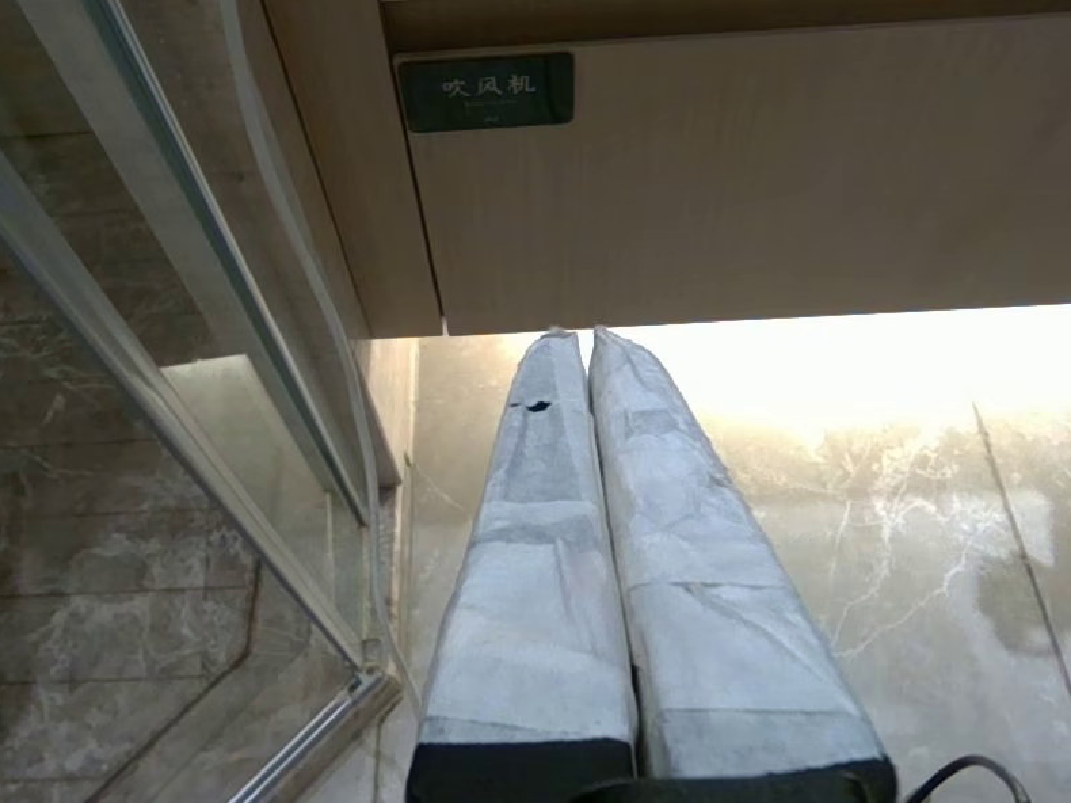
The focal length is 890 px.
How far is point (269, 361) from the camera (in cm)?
55.3
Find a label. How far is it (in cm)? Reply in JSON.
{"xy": [484, 91], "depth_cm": 50.1}
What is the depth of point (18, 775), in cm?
69.5
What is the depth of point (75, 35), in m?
0.327
